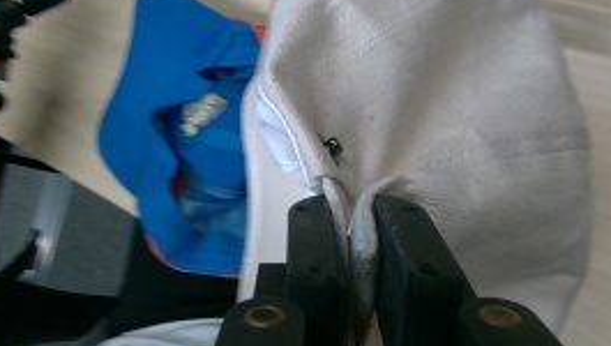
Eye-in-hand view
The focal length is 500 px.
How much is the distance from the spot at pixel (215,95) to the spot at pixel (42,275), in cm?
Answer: 131.3cm
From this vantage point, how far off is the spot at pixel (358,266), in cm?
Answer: 9.6cm
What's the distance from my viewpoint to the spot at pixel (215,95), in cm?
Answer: 39.6cm
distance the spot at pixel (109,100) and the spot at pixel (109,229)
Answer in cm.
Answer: 97.7cm
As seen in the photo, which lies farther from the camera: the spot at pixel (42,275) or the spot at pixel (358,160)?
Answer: the spot at pixel (42,275)
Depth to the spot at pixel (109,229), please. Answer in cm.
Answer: 133.7cm
